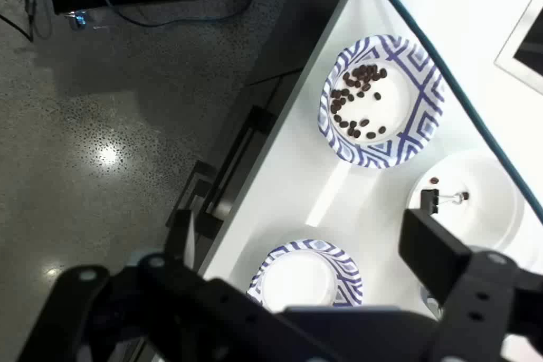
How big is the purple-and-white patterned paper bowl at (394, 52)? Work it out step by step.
True size ≈ 15.2 cm
Edges: (364, 166), (400, 37)
Size in pixels = √((400 - 364)² + (166 - 37)²) = 134 px
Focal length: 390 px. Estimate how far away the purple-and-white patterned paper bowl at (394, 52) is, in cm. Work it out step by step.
Distance from the camera = focal length · true size / size in pixels = 390 · 15.2 / 134 = 44.2 cm
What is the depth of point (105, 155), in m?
1.343
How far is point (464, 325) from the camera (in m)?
0.081
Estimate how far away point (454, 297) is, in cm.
9.2
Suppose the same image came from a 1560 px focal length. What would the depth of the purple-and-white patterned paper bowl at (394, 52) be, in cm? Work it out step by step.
Distance from the camera = focal length · true size / size in pixels = 1560 · 15.2 / 134 = 177.0 cm
